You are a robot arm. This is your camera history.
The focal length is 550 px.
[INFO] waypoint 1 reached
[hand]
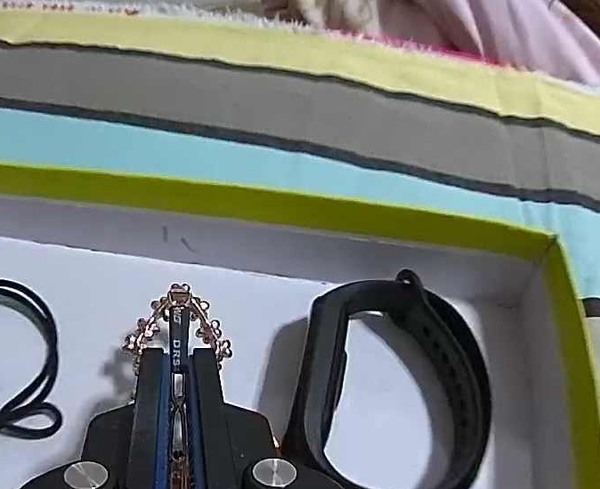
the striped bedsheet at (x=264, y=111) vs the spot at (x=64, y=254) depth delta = 6.3 centimetres
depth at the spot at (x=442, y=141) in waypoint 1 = 22.9 centimetres
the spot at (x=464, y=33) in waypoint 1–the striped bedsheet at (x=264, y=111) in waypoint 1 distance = 25.2 centimetres
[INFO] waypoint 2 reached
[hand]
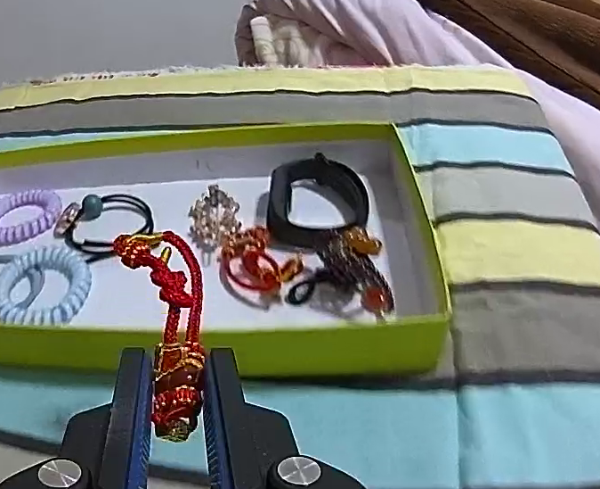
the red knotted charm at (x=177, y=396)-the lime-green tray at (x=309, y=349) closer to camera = The red knotted charm
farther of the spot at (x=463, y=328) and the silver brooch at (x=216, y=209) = The silver brooch at (x=216, y=209)
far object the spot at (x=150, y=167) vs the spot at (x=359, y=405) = The spot at (x=150, y=167)
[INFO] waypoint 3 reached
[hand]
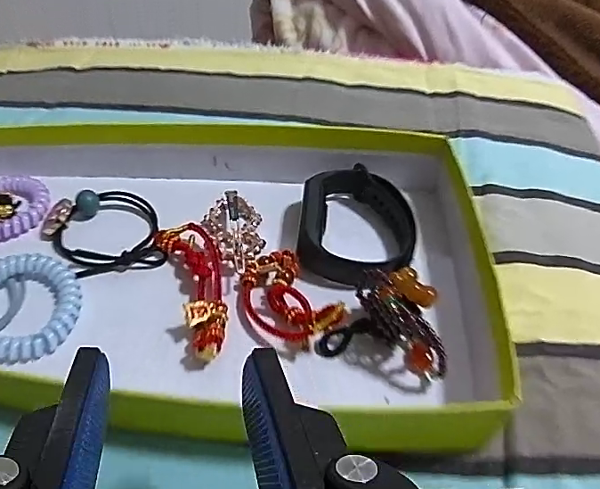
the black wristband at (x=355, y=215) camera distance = 27.1 centimetres
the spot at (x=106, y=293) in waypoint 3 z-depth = 22.7 centimetres
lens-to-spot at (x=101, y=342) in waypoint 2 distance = 20.9 centimetres
